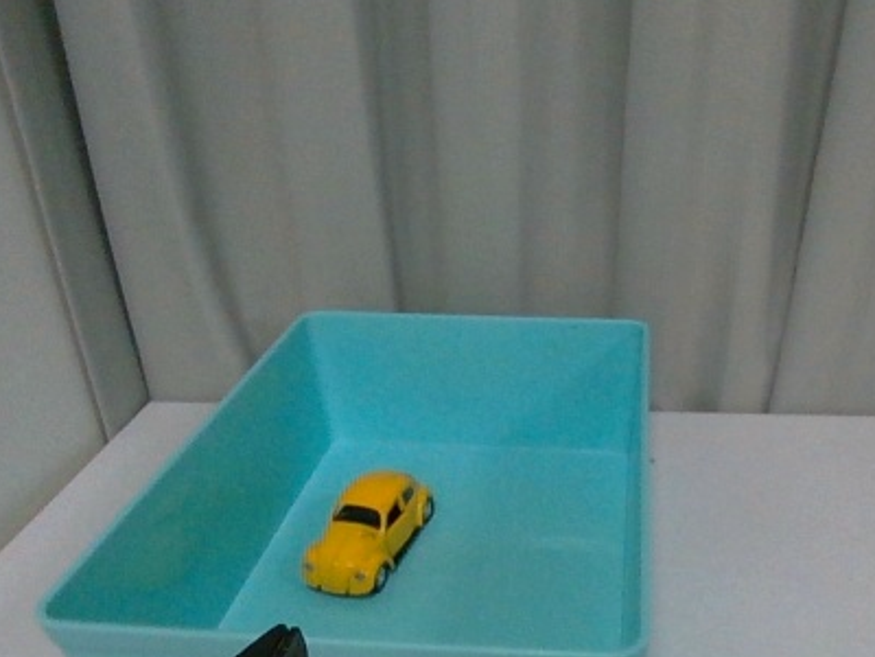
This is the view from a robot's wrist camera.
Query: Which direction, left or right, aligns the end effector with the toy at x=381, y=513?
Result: Left
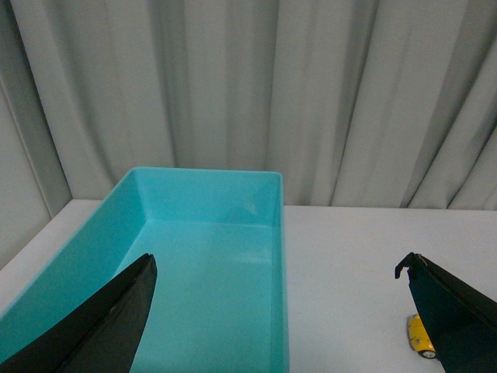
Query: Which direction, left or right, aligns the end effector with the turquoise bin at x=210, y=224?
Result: Left
